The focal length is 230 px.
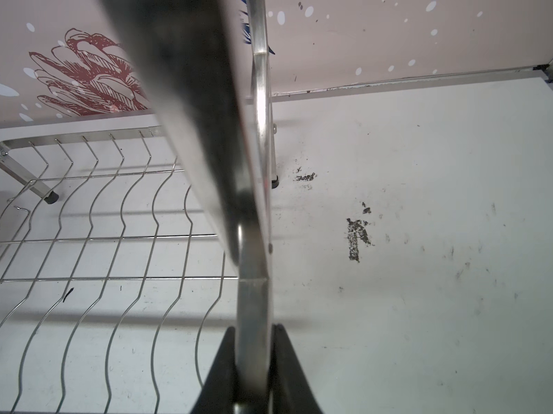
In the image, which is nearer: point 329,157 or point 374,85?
point 329,157

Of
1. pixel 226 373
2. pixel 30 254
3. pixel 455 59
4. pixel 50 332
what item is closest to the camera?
pixel 226 373

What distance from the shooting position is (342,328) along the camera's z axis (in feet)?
0.741

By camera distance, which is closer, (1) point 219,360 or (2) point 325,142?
(1) point 219,360

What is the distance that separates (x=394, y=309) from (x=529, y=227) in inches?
6.56

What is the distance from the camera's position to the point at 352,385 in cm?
20.7

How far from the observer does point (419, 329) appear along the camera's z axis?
22.4cm

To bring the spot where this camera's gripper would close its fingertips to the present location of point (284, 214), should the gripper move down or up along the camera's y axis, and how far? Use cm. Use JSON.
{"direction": "up", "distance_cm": 4.1}

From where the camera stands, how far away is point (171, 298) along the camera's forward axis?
239 millimetres

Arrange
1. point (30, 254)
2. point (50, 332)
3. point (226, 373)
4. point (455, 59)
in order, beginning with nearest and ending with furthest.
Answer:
1. point (226, 373)
2. point (50, 332)
3. point (30, 254)
4. point (455, 59)

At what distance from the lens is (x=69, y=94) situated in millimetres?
394

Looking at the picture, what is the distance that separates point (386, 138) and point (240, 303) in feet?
1.053

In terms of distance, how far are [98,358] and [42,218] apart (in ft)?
0.675

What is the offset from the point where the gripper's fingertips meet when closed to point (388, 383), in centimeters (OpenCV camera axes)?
(10.3, 9.0, 11.2)

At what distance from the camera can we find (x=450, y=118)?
33.6 centimetres

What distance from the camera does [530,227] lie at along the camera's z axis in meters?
0.263

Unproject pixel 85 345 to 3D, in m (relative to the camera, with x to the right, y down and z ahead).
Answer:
(-0.197, 0.134, 0.224)

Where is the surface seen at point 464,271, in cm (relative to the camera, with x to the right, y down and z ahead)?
(18.2, 5.9, 24.5)

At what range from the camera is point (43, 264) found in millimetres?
262

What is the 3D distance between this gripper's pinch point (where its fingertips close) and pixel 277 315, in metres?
0.147

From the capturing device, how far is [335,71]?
0.388 meters

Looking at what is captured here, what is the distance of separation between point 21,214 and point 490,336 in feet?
1.837

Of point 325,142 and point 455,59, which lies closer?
point 325,142

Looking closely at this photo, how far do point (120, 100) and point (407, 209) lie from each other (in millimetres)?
496

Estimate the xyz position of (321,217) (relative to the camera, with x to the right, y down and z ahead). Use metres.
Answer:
(0.052, 0.011, 0.278)

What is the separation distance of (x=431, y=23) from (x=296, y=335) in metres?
0.421

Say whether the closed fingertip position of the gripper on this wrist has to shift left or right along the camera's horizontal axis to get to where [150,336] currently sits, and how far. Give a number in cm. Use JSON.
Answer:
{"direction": "left", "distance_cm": 11.7}
